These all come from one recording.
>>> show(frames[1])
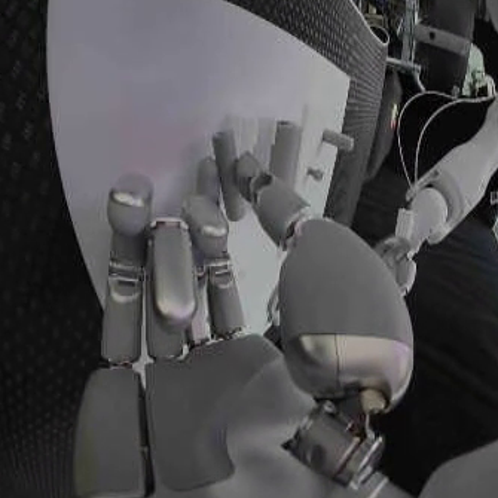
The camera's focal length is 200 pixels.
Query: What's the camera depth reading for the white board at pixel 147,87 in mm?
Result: 83 mm
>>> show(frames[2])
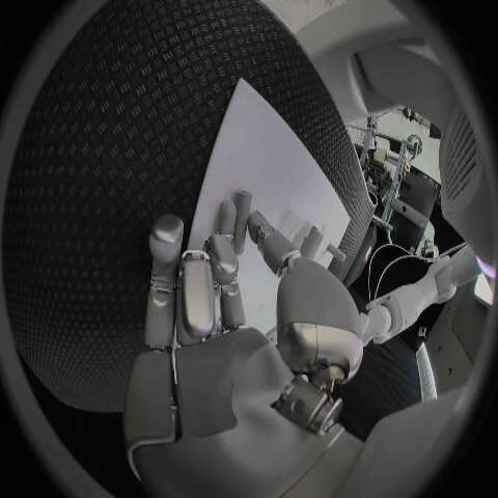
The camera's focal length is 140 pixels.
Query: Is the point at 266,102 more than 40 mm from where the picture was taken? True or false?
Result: True
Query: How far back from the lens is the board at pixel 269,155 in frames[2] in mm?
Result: 124 mm
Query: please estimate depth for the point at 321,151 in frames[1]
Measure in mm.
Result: 268 mm
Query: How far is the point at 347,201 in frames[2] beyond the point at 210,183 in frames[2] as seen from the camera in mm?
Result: 164 mm
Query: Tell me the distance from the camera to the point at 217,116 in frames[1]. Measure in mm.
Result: 124 mm
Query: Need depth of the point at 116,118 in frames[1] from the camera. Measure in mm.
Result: 79 mm
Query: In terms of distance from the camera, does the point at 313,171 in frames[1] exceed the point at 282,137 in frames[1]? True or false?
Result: True
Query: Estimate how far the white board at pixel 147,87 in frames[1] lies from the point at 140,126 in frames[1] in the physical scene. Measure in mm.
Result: 18 mm
